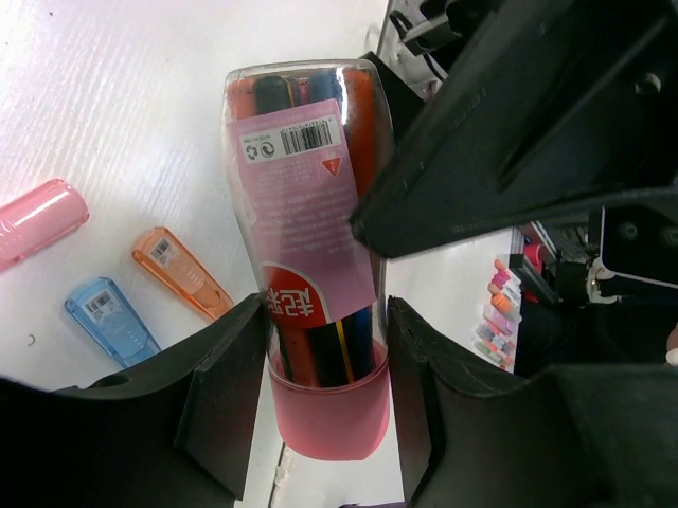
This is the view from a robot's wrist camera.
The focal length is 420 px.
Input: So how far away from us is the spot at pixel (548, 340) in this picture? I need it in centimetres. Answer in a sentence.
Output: From where the picture was taken, the spot at pixel (548, 340) is about 93.2 centimetres away.
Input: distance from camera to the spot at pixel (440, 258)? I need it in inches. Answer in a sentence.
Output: In this image, the depth of the spot at pixel (440, 258) is roughly 22.8 inches.
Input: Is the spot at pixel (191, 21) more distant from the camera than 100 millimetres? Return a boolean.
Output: True
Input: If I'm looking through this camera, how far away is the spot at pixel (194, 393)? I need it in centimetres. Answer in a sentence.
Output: The spot at pixel (194, 393) has a depth from the camera of 7.7 centimetres.
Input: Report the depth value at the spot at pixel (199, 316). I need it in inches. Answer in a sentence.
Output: The distance from the camera to the spot at pixel (199, 316) is 11.5 inches.
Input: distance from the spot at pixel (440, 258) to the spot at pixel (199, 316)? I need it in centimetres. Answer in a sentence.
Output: The spot at pixel (440, 258) and the spot at pixel (199, 316) sit about 37.5 centimetres from each other.
